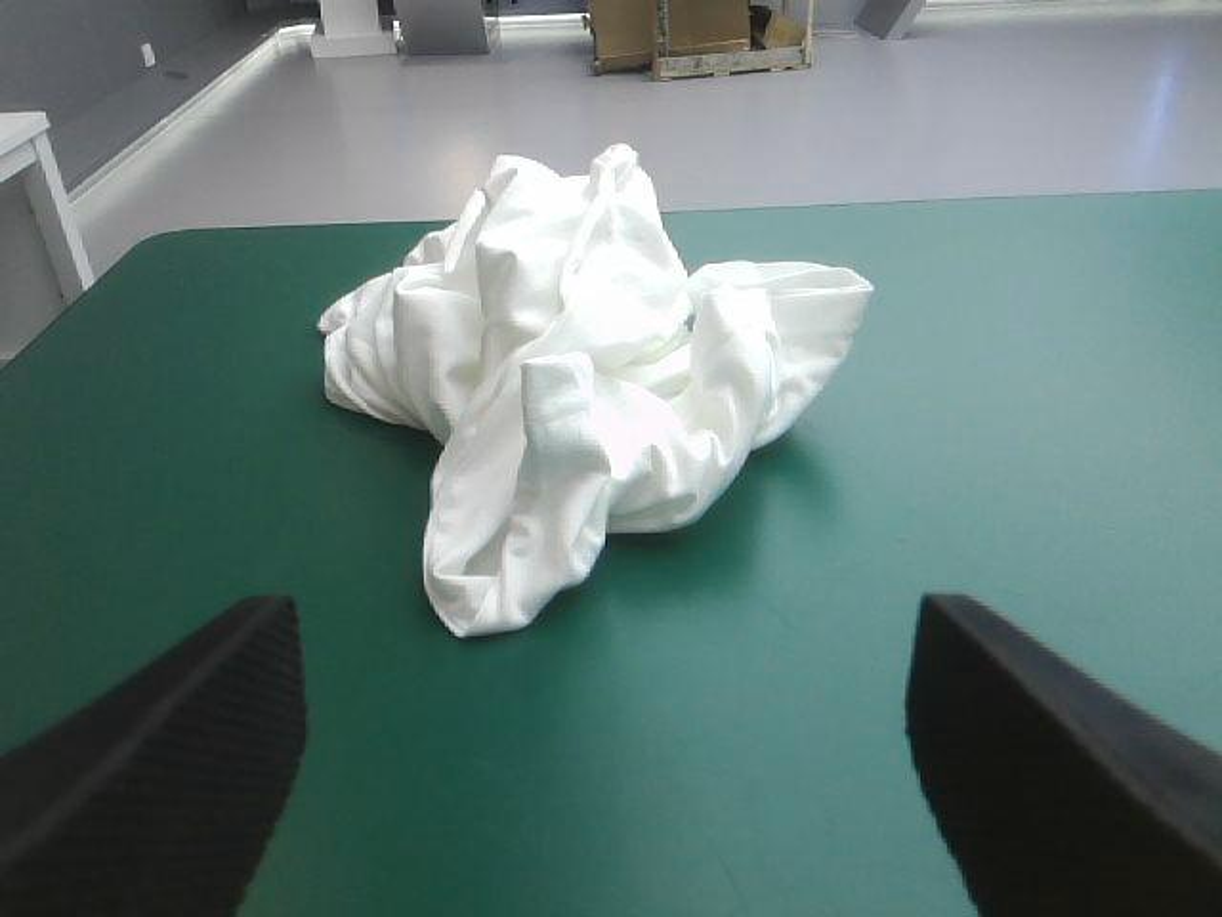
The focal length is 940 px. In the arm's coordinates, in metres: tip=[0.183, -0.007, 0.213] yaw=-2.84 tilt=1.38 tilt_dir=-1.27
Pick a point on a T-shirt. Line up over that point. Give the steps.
T-shirt: pixel (583, 384)
Going straight down, the gripper lands: below the picture
Offset right in the picture ~ -0.008 m
Offset up in the picture ~ 0.193 m
Picture right, in the arm's axes = (cos(yaw), sin(yaw)) = (cos(-2.84), sin(-2.84)) = (-0.955, -0.297)
Picture up, in the arm's axes = (-sin(yaw), cos(yaw)) = (0.297, -0.955)
Move = offset right * picture right + offset up * picture up = -0.008 * (-0.955, -0.297) + 0.193 * (0.297, -0.955) = (0.065, -0.182) m
New position = tip + move = (0.183, -0.007) + (0.065, -0.182) = (0.248, -0.189) m
Length of the move = sqrt(0.065**2 + (-0.182)**2) = 0.193 m
Lined up before moving (within 0.02 m)? 0.193 >= 0.02, so no
